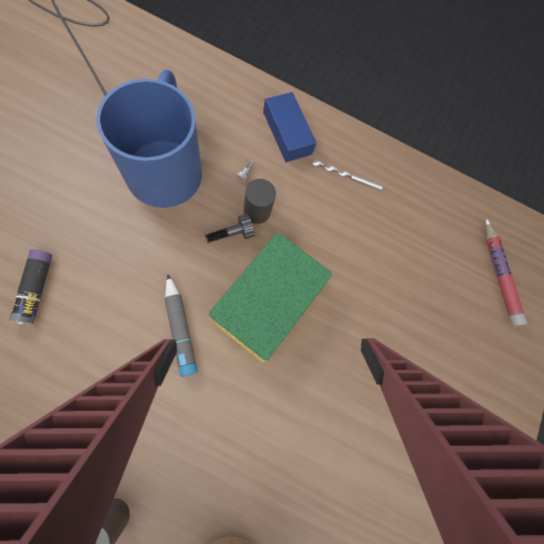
Q1. What's the depth to the cylinder at (259, 200)?
A1. 0.338 m

Q2. What's the depth to the mug at (152, 132)?
A2. 0.368 m

Q3. What's the depth to the bolt at (234, 230)?
A3. 0.354 m

Q4. What's the depth to the spot at (137, 304)?
A4. 0.340 m

